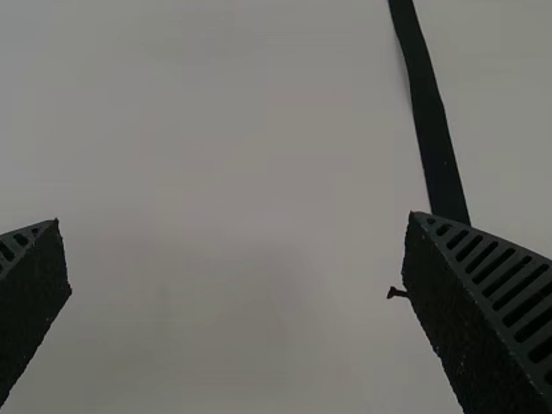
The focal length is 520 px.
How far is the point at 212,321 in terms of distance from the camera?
0.971 ft

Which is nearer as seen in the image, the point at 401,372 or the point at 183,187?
the point at 401,372

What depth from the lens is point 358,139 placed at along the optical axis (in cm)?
39.3

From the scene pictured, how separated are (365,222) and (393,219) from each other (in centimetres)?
1.9

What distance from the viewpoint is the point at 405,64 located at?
1.481 ft

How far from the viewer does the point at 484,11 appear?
504 mm

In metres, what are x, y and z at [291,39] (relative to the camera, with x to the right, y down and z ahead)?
(0.013, -0.149, 0.473)

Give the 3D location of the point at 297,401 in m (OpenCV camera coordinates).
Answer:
(0.011, 0.102, 0.268)

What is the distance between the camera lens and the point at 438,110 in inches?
16.29

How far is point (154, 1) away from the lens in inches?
19.96

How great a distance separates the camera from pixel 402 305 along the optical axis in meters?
0.305

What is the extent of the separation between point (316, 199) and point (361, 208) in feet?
0.101

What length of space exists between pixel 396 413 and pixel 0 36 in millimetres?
453

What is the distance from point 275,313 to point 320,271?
40mm

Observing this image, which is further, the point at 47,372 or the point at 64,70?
the point at 64,70

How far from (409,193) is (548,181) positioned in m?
0.101

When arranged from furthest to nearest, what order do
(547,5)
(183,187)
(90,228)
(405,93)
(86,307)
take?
(547,5) → (405,93) → (183,187) → (90,228) → (86,307)

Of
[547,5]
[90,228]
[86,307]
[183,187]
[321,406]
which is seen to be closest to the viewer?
[321,406]

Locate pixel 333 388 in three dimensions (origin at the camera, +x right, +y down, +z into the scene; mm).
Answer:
(31, 96, 273)

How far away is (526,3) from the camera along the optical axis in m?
0.514

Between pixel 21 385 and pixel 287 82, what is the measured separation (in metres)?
0.294

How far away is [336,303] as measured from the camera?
0.306m

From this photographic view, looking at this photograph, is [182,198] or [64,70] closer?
[182,198]
